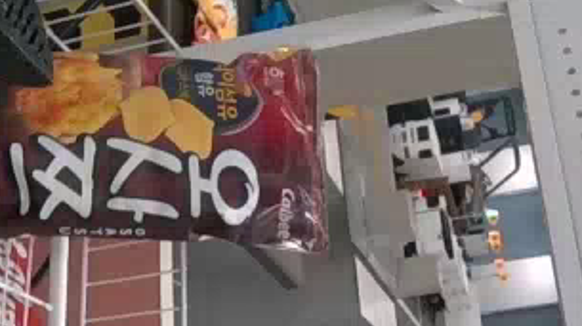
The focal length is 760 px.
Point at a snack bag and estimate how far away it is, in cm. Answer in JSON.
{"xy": [142, 147], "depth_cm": 47.3}
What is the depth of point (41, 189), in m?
0.455
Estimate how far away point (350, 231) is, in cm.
636.1
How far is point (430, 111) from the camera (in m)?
7.753
